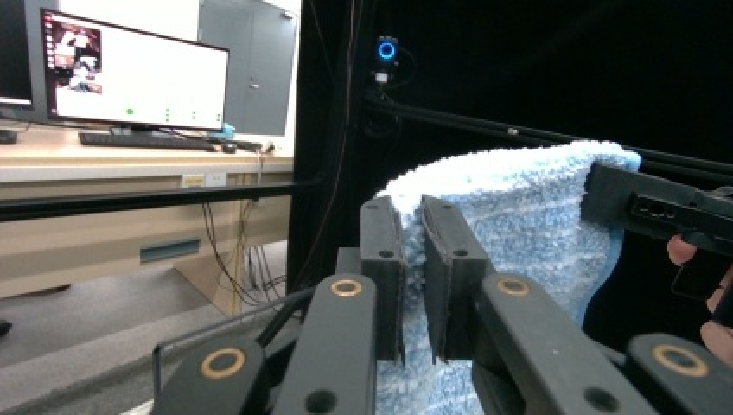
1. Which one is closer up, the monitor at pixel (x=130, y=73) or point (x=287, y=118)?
Pretty sure it's the monitor at pixel (x=130, y=73).
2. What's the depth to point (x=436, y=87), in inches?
Its depth is about 49.4in.
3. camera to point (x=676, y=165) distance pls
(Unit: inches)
Maybe 33.4in.
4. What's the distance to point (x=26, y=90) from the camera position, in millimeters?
I'd estimate 1253mm.
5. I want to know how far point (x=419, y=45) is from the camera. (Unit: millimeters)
It's roughly 1273mm from the lens.
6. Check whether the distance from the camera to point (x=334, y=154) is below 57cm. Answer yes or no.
no
